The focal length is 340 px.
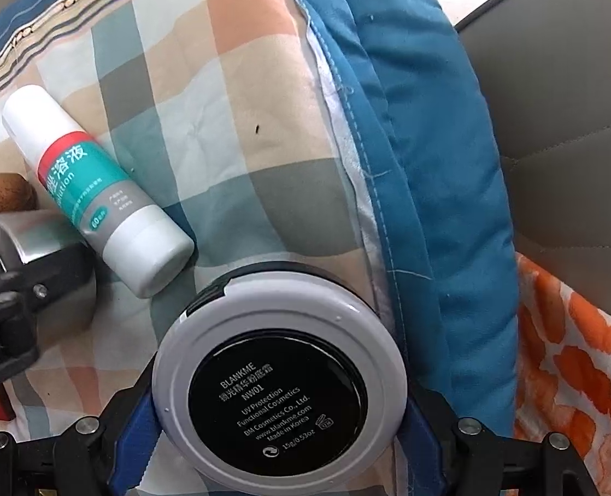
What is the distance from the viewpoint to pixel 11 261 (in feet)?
0.318

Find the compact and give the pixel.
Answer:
(280, 380)

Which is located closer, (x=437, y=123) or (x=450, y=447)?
(x=450, y=447)

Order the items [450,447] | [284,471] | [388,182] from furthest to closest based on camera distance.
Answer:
[388,182], [284,471], [450,447]

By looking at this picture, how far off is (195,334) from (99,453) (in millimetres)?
39

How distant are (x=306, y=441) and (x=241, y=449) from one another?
1.9 centimetres

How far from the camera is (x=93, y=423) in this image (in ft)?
0.204

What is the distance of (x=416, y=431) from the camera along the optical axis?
2.97 inches

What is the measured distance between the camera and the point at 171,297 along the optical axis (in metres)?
0.137

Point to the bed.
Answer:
(182,80)

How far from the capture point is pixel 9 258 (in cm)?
9.8

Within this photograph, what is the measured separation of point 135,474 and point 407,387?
0.246 feet

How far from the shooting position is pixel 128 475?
0.057 m

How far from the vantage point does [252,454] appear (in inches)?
3.21

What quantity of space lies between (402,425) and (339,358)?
32 millimetres

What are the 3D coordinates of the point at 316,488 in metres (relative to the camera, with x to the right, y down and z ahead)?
(0.005, 0.073, 0.085)

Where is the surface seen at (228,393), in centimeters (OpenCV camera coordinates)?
(-1.9, 3.7, 7.9)

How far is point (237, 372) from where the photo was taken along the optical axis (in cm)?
7.9

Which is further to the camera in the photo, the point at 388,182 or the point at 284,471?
the point at 388,182
